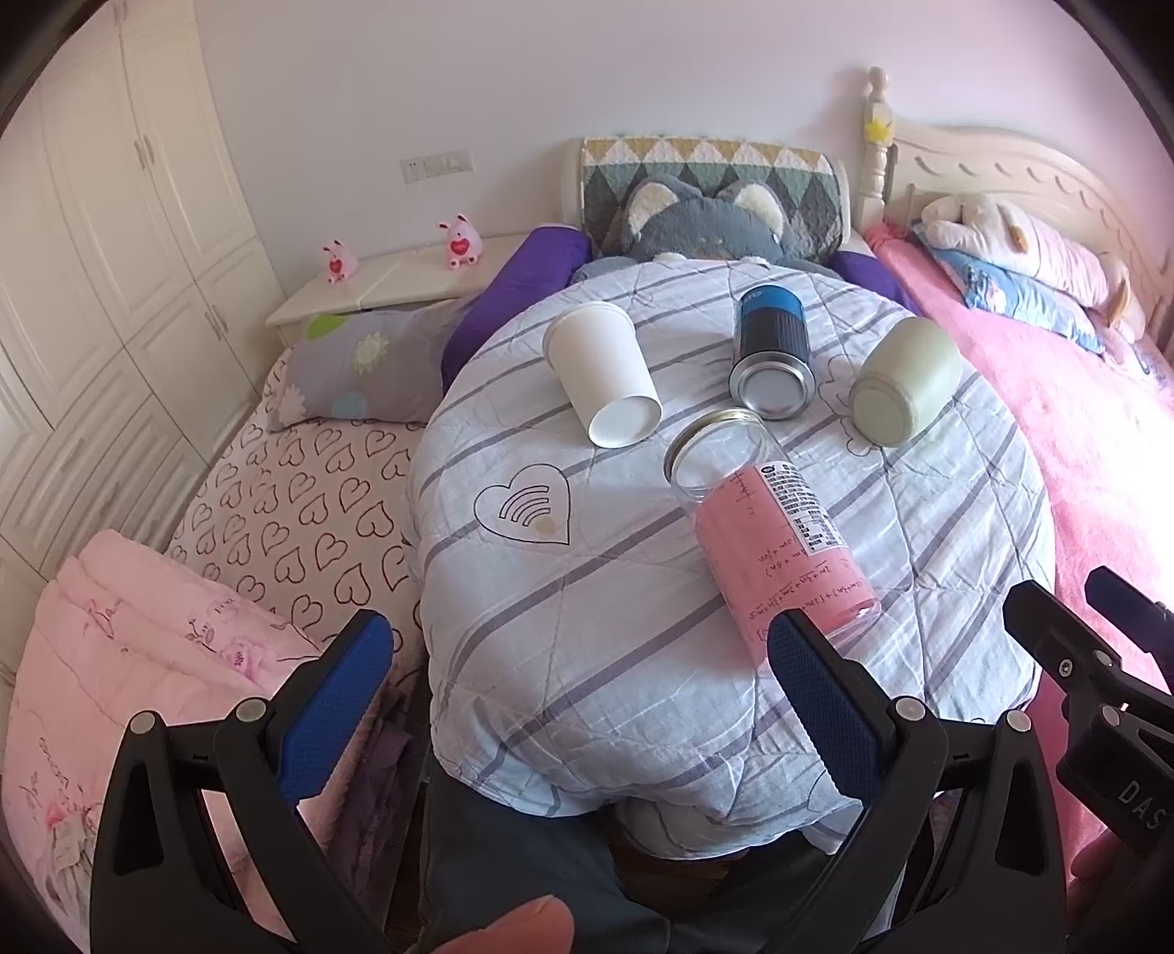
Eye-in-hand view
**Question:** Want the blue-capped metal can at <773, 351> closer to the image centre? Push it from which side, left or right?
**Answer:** right

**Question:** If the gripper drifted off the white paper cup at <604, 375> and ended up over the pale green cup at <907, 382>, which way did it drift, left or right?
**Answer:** right

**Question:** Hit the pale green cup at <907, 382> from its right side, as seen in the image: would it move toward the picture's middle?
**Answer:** yes

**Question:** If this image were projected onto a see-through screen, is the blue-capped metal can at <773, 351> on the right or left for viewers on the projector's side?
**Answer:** right

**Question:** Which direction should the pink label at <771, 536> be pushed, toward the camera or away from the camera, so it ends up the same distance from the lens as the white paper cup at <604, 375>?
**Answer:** away from the camera

